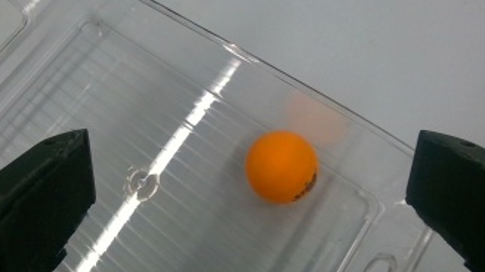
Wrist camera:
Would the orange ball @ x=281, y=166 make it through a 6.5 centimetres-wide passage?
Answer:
Yes.
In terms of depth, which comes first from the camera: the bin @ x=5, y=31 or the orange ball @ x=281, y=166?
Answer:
The orange ball.
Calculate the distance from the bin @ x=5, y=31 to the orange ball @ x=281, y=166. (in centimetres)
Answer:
26.1 centimetres.
